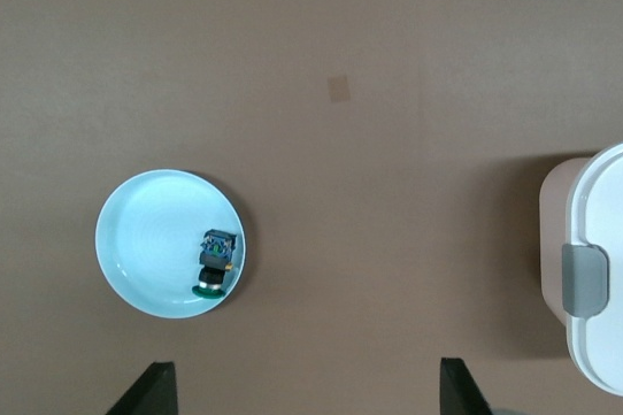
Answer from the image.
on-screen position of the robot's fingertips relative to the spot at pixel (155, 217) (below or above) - below
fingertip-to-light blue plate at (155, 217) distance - 0.447 m
